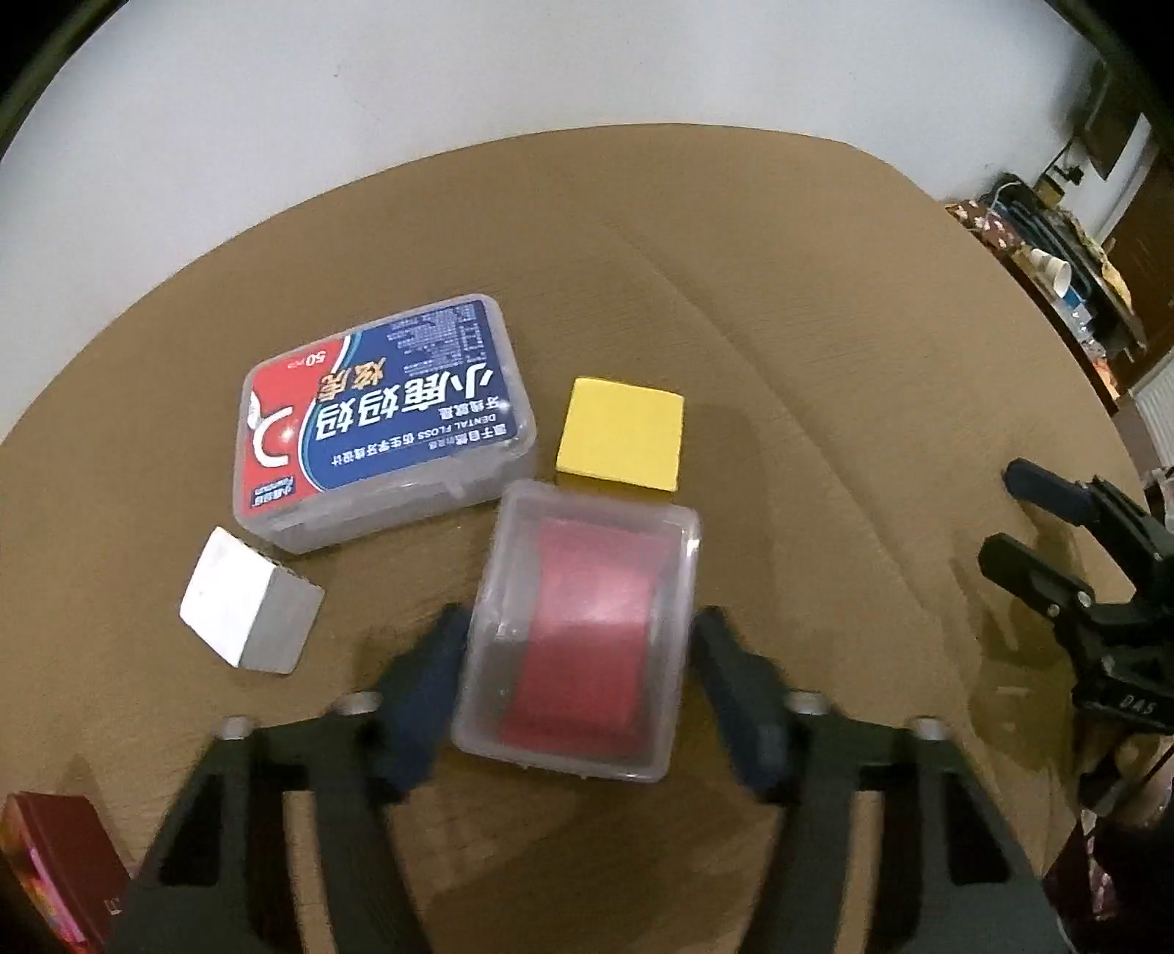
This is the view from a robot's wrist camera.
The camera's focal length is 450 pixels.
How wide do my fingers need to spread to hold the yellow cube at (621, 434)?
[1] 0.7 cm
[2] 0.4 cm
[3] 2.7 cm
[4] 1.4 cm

3

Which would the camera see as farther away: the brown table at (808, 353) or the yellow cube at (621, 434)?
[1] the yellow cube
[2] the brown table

2

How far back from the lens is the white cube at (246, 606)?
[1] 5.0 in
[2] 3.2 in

2

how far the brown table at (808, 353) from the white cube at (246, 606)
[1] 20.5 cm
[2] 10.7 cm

1

